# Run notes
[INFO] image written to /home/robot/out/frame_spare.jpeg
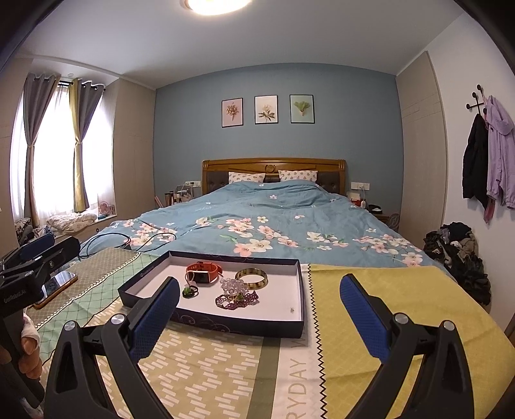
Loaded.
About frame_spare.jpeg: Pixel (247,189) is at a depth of 2.1 metres.
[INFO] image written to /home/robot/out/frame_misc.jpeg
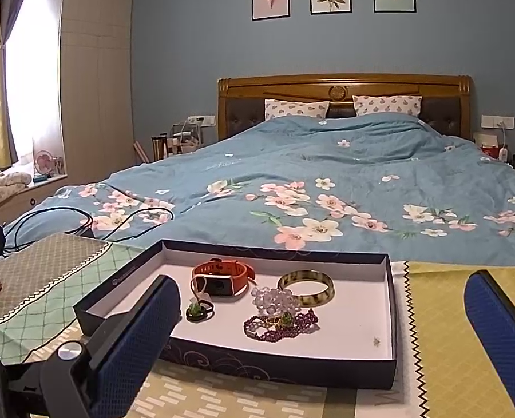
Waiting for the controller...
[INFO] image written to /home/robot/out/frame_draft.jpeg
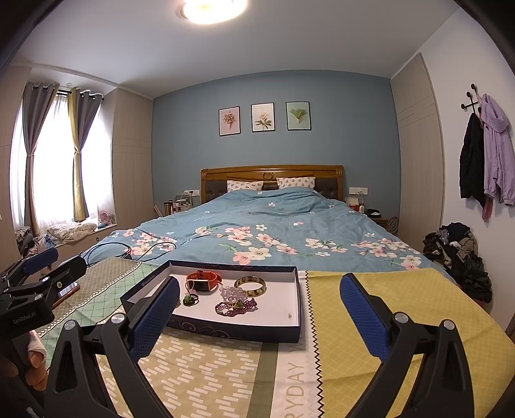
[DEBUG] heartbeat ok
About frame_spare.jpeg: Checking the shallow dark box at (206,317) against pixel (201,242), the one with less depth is the shallow dark box at (206,317).
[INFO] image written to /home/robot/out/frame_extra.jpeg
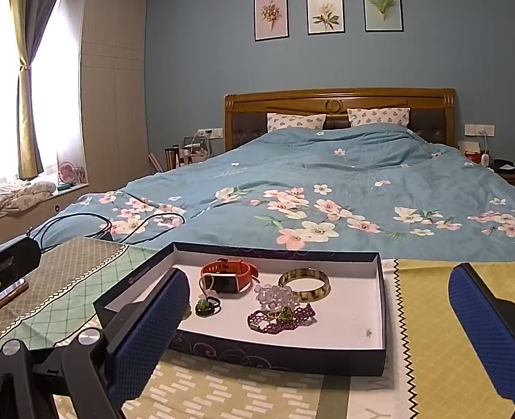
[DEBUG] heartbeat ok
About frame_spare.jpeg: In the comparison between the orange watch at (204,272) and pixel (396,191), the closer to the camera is the orange watch at (204,272).
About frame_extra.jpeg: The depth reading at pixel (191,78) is 2.7 metres.
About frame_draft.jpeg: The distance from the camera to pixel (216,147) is 2.5 metres.
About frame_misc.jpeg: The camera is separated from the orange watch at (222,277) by 0.4 metres.
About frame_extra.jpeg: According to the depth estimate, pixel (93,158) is 2.5 metres from the camera.
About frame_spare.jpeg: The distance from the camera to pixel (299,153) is 2.3 metres.
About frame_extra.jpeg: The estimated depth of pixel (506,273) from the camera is 0.3 metres.
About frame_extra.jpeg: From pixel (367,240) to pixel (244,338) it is 0.4 metres.
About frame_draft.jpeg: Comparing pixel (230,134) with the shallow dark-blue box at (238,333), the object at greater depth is pixel (230,134).
